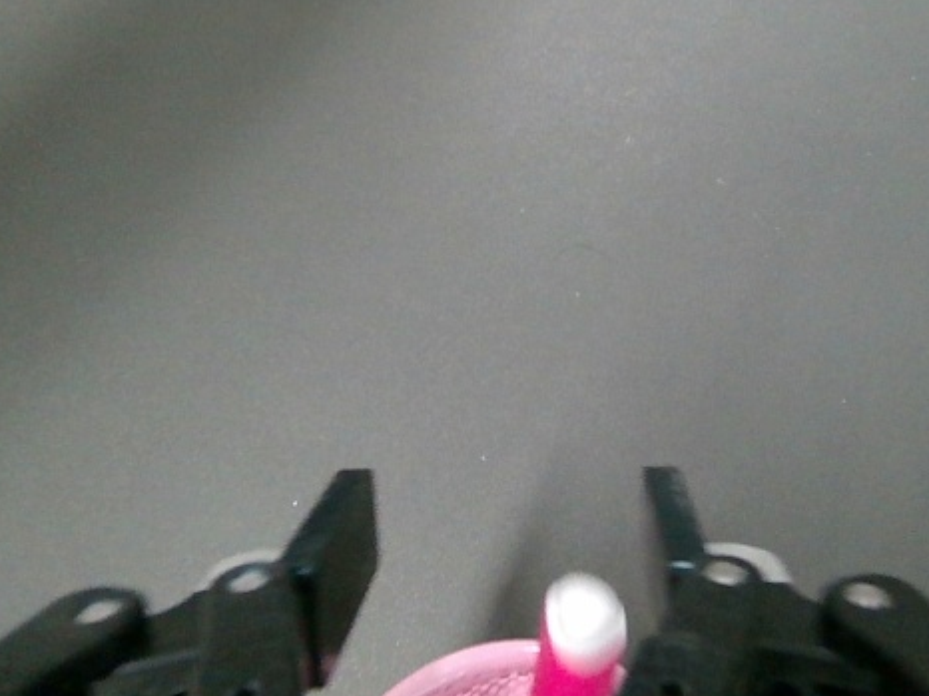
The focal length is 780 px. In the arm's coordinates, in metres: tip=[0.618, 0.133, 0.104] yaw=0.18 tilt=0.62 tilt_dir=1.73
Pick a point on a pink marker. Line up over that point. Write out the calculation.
Pink marker: at (585, 623)
Spot straight below the gripper: (527, 595)
Offset right in the image ~ 0.015 m
Offset up in the image ~ -0.016 m
Image right, in the arm's axes = (cos(yaw), sin(yaw)) = (cos(0.18), sin(0.18)) = (0.984, 0.179)
Image up, in the arm's axes = (-sin(yaw), cos(yaw)) = (-0.179, 0.984)
Move = offset right * image right + offset up * image up = 0.015 * (0.984, 0.179) + (-0.016) * (-0.179, 0.984) = (0.018, -0.013) m
Target = tip + move = (0.618, 0.133) + (0.018, -0.013) = (0.636, 0.120) m
Length of the move = sqrt(0.018**2 + (-0.013)**2) = 0.022 m
Already lined up (within 0.02 m)? 0.022 >= 0.02, so no
